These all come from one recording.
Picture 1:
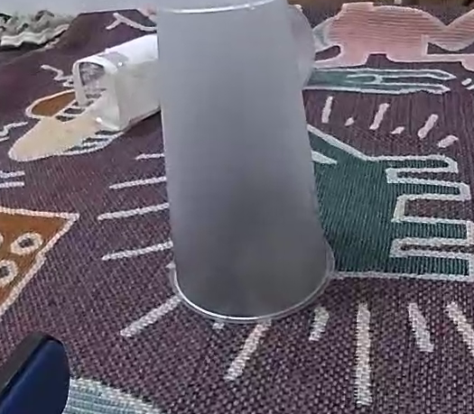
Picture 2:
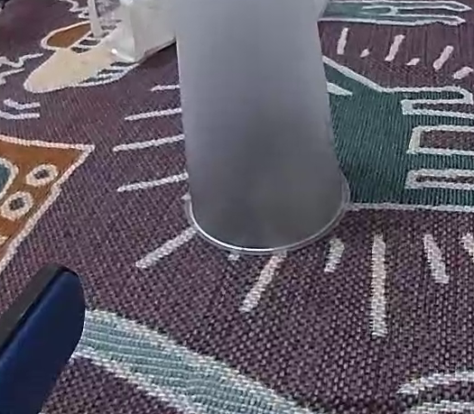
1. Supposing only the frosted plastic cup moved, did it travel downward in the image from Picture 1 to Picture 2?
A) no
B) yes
A
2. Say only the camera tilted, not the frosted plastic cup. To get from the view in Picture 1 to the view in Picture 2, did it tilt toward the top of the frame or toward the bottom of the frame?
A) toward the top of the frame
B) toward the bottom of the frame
B
